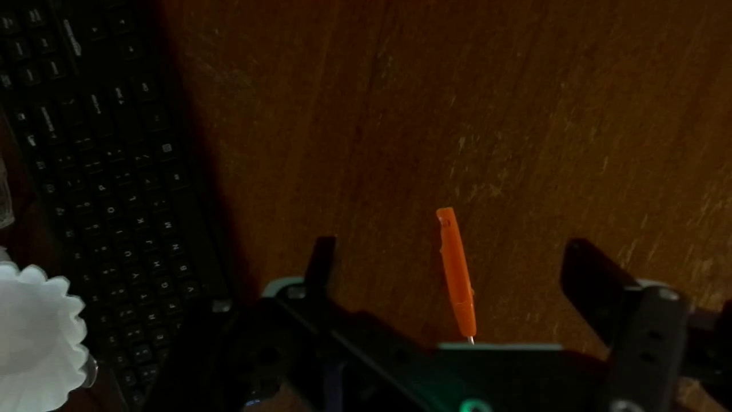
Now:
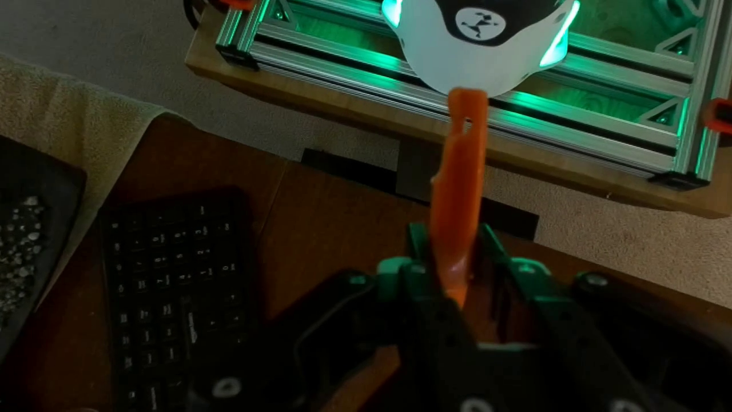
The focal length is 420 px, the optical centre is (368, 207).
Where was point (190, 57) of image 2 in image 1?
out of view
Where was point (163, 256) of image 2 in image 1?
out of view
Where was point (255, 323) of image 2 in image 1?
[148, 28]
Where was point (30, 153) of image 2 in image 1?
out of view
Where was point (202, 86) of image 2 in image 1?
out of view
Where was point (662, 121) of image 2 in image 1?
out of view
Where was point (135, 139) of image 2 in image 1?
out of view
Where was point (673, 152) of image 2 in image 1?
out of view
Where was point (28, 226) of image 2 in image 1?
out of view
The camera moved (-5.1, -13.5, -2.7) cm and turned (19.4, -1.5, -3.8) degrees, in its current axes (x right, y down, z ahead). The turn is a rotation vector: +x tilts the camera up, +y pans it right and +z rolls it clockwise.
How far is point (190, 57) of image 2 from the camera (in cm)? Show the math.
Same point in image 1: out of view, so can't triangulate
Depth ≈ 46.7 cm
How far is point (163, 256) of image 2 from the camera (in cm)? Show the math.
Same point in image 1: out of view, so can't triangulate
Depth ≈ 38.0 cm
